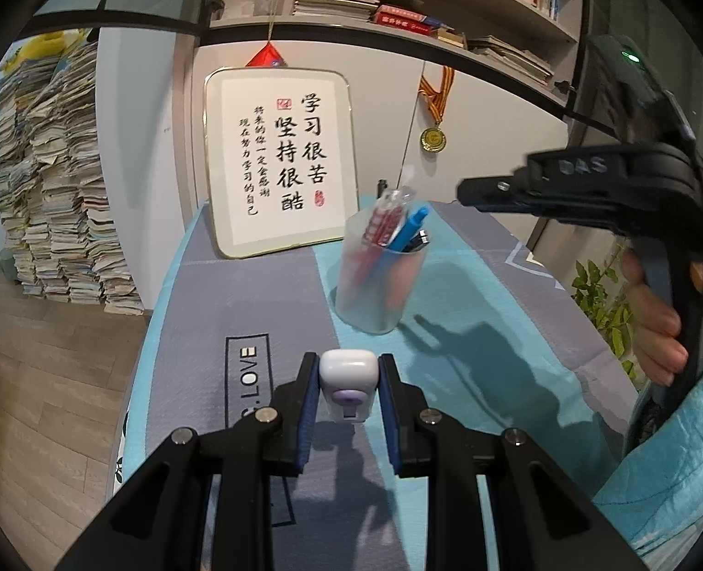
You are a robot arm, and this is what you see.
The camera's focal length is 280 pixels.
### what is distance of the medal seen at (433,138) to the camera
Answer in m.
0.594 meters or so.

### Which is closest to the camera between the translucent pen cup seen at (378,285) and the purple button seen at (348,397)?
Going with the purple button.

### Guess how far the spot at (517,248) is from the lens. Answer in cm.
About 45.8 centimeters.

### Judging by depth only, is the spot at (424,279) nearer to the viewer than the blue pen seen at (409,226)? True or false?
false

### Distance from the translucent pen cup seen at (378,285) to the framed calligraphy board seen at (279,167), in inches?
I get 7.8 inches.

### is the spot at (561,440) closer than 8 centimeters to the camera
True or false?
false

